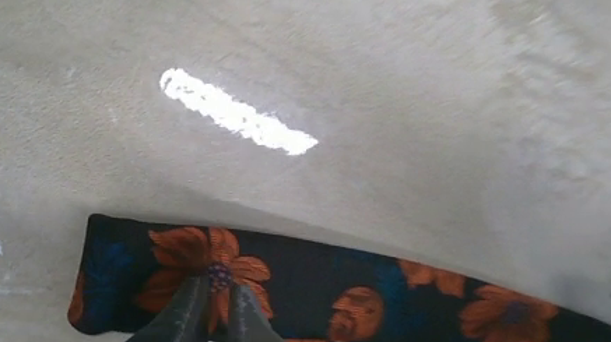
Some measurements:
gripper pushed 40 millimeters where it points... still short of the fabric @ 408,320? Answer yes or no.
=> No.
